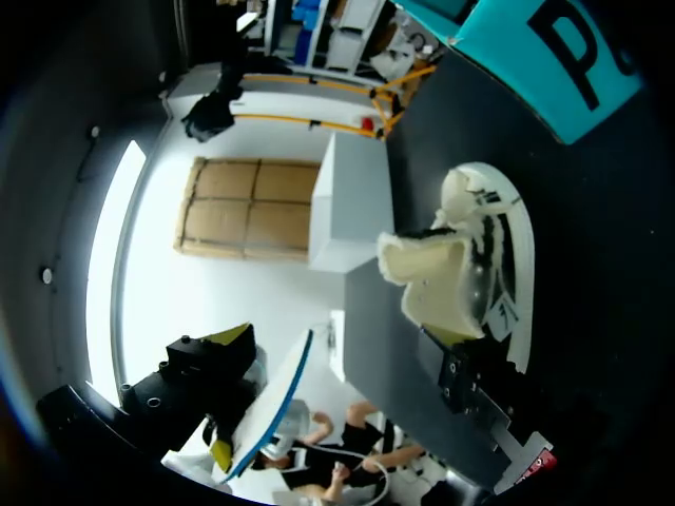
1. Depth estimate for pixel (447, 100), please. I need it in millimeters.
That's 279 mm.
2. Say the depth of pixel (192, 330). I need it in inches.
Pixel (192, 330) sits about 52 in away.
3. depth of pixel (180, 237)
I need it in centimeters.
137 cm.
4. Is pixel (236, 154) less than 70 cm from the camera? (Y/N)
N
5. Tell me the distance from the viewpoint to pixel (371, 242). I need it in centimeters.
I'd estimate 45 cm.
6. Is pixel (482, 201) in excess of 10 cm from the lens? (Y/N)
Y
